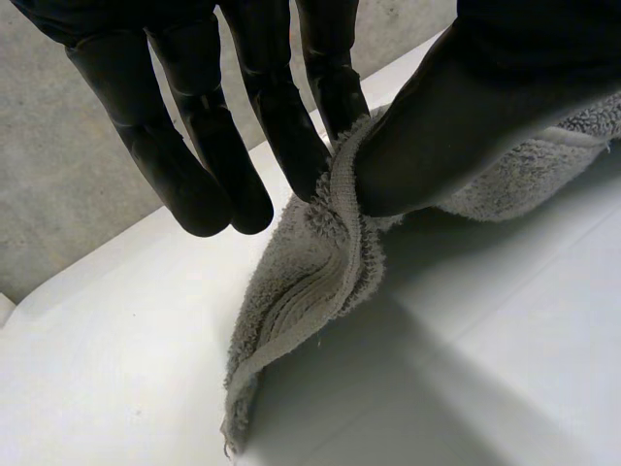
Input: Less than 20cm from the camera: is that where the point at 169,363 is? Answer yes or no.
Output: no
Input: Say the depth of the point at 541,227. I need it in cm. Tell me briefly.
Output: Measured from the camera, the point at 541,227 is 18.8cm away.
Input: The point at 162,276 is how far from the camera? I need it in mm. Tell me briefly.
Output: The point at 162,276 is at a depth of 383mm.
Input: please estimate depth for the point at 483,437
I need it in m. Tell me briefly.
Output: The point at 483,437 is at a depth of 0.127m.
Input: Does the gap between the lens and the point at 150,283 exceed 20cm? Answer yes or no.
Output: yes
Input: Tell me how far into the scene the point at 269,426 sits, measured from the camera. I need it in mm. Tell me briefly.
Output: The camera sees the point at 269,426 at a depth of 173mm.
